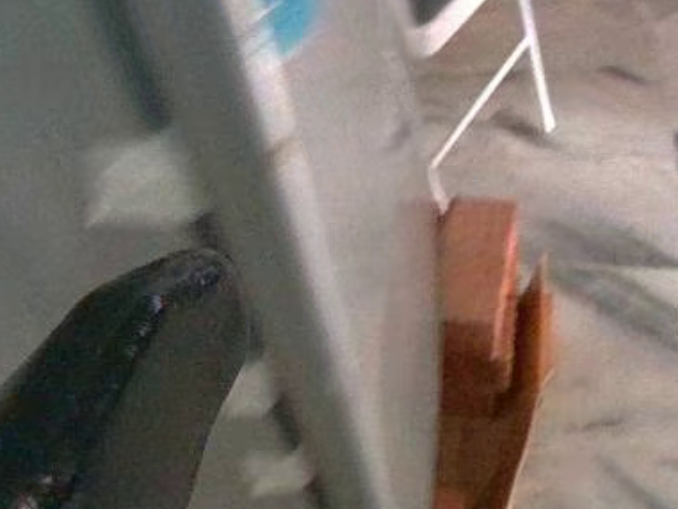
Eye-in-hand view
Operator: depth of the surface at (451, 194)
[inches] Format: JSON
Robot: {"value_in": 46.9}
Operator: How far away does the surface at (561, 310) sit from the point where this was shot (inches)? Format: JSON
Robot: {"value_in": 38.9}
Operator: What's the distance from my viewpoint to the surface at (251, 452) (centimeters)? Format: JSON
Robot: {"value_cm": 36.5}
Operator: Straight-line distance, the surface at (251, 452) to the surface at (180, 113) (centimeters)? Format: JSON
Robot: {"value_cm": 20.3}
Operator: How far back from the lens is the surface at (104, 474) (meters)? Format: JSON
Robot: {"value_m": 0.066}
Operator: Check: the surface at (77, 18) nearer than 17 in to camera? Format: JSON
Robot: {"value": true}
